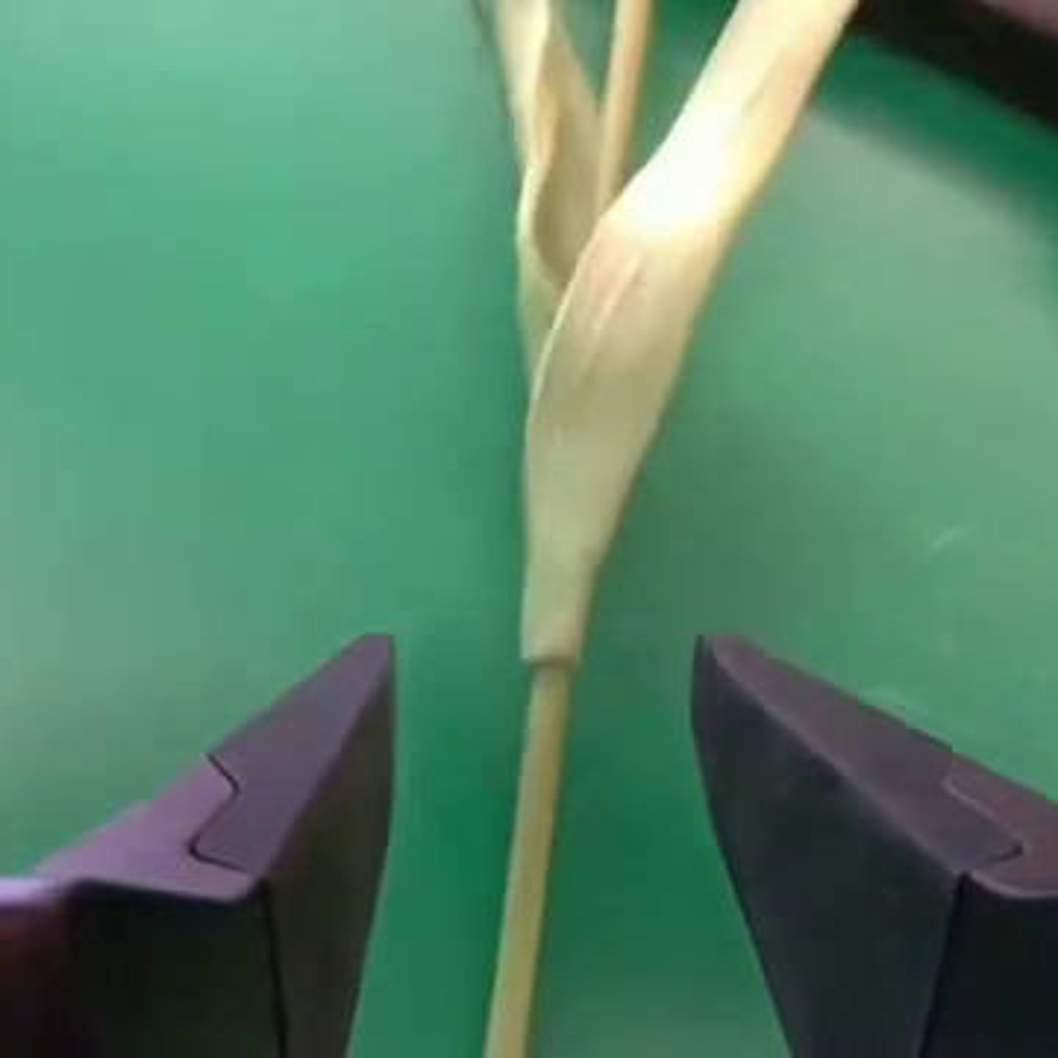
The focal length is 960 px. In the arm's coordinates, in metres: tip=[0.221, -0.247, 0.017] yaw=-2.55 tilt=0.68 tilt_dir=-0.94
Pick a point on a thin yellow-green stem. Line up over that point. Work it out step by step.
Thin yellow-green stem: pixel (545, 745)
Going straight down, the gripper lands at: (560, 704)
Offset right in the image: about -0.003 m
Offset up in the image: about -0.006 m
Image right, in the arm's axes = (cos(yaw), sin(yaw)) = (cos(-2.55), sin(-2.55)) = (-0.830, -0.558)
Image up, in the arm's axes = (-sin(yaw), cos(yaw)) = (0.558, -0.830)
Move = offset right * image right + offset up * image up = -0.003 * (-0.830, -0.558) + (-0.006) * (0.558, -0.830) = (-0.001, 0.007) m
Goal = tip + move = (0.221, -0.247) + (-0.001, 0.007) = (0.220, -0.240) m
Length of the move = sqrt((-0.001)^2 + 0.007^2) = 0.007 m
Lined up to begin with (within 0.02 m)? 0.007 < 0.02, so yes
